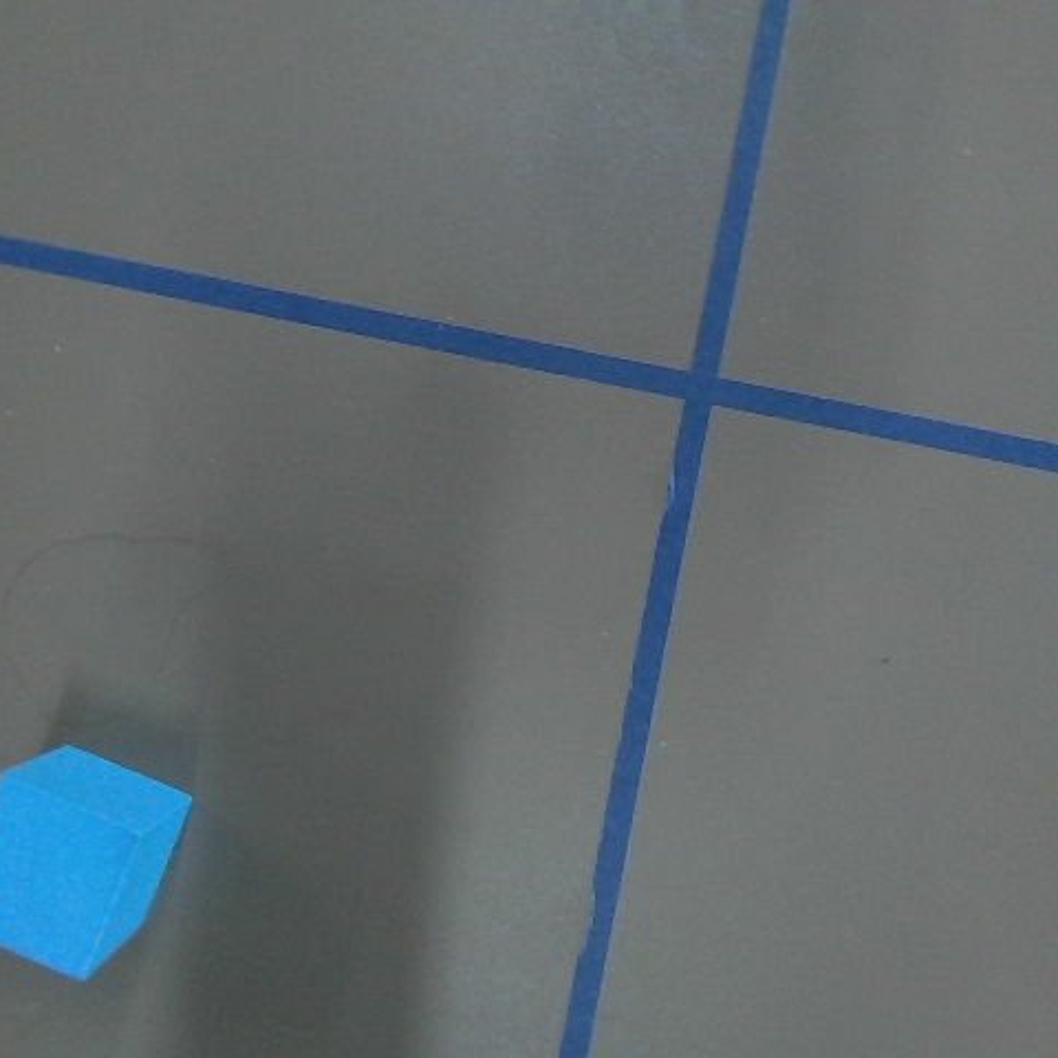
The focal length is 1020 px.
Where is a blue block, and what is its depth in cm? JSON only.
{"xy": [67, 858], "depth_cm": 31.5}
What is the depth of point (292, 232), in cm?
37.2
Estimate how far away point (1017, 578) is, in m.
0.37
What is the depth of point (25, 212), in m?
0.37
